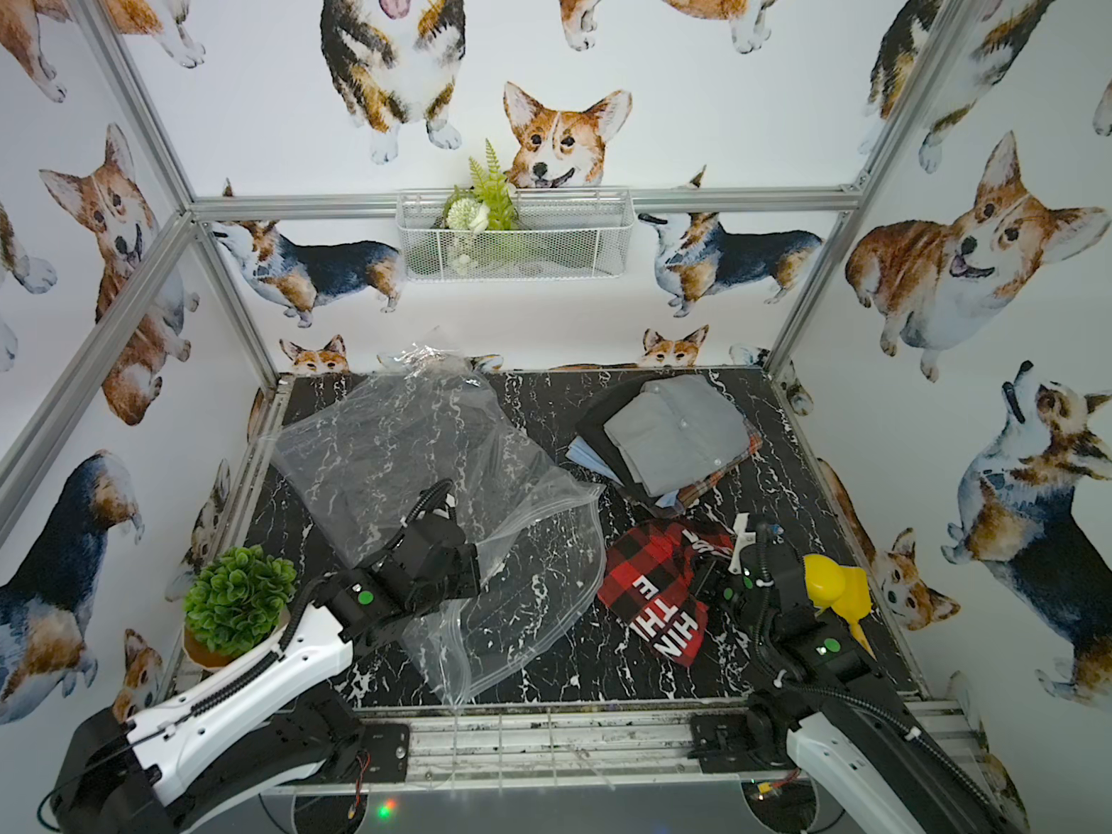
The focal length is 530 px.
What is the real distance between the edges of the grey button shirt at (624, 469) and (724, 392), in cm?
27.4
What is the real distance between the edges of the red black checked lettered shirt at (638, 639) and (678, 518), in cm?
21.6
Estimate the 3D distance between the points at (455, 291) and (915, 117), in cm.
82.5
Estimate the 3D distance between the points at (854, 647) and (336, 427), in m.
0.966
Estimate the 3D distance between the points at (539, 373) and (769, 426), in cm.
51.6
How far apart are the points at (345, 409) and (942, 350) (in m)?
1.096
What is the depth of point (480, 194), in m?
0.833
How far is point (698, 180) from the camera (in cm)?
94.7
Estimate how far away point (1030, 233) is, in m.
0.685
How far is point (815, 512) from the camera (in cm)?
100.5
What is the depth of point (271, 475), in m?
1.067
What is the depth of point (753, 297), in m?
1.136
